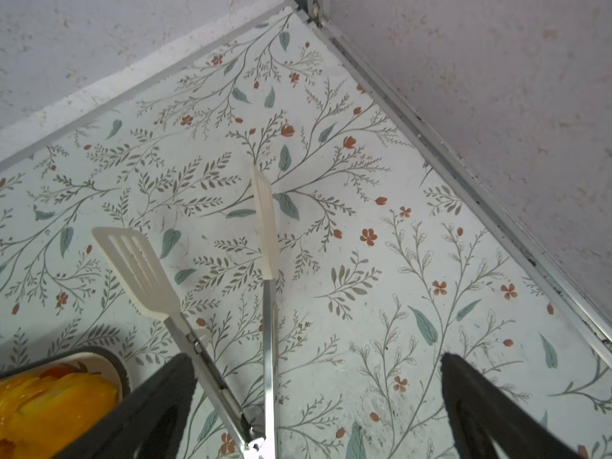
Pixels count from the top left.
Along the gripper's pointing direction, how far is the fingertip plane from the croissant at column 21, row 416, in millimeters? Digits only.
49
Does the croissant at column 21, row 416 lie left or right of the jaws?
left
